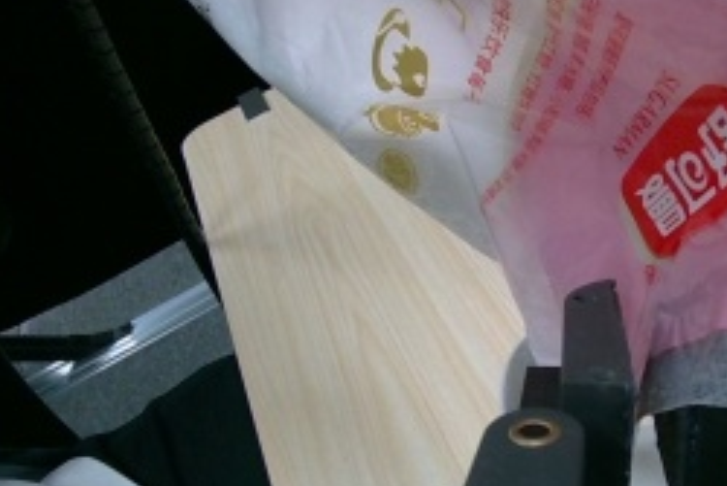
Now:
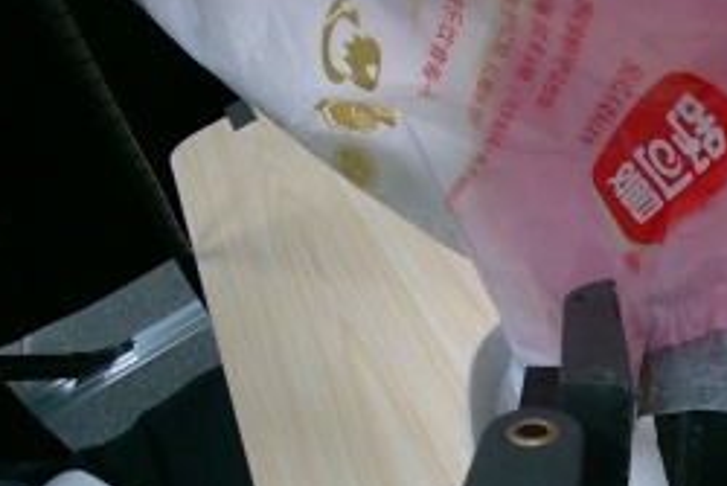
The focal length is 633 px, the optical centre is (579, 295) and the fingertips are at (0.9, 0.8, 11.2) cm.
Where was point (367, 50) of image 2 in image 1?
[416, 60]
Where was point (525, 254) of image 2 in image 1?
[550, 260]
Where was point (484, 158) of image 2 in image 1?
[519, 164]
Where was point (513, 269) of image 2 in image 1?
[538, 274]
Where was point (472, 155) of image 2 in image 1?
[509, 161]
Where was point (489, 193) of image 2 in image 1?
[522, 199]
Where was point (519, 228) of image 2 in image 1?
[547, 234]
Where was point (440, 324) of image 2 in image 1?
[457, 324]
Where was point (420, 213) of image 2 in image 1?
[457, 219]
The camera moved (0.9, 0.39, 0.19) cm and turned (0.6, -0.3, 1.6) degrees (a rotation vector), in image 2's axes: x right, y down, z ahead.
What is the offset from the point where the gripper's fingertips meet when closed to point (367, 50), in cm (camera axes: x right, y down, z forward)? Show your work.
In image 1: (416, 60)
Lens distortion: small
Without the rotation = (416, 60) rotated by (-0.6, 0.3, -1.6) degrees = (414, 72)
Shift in x = 414 - 367 = 47 px
Pixels from centre = 414 - 579 = -165 px
Depth = (focal length * move right - pixels from centre * move ahead) / shift = (633 * 0.9 - (-165) * 0.19) / 47 = (569.7 - (-31.35)) / 47 = 601.05 / 47 = 12.8 cm
Right of the camera = (x - centre x) * depth / focal length = (367 - 579) * 12.8 / 633 = -4.3 cm
Down from the camera = (y - centre y) * depth / focal length = (50 - 295) * 12.8 / 633 = -5.0 cm
From the fingertips = (right, down, depth) - fingertips = (-4.3, -5.0, 12.8) - (0.9, 0.8, 11.2) = (-5.2, -5.8, 1.6) cm
Between the fingers? no
